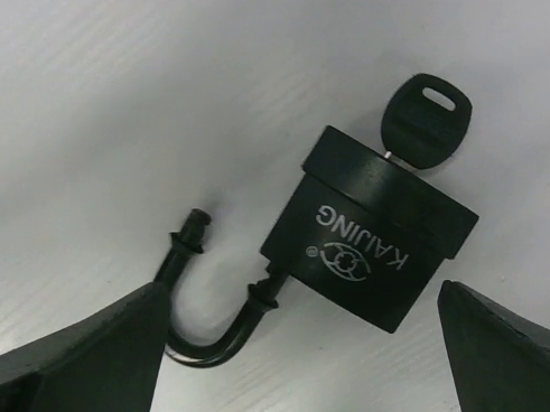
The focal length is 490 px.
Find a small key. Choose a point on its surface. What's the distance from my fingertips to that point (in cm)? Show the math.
Where the fingertips would meet: pixel (303, 291), depth ≈ 15.0 cm
Small key: pixel (425, 123), depth ≈ 15.3 cm
Forward = object depth − fingertip depth = 15.3 − 15.0 = 0.3 cm
Right of the fingertips ≈ 3.8 cm
Down from the fingertips ≈ -5.3 cm
Total distance = √(forward² + right² + down²) = √(0.3² + 3.8² + (-5.3)²) = 6.5 cm
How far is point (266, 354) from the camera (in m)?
0.181
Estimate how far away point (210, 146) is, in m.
0.175
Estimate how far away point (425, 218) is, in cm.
15.2
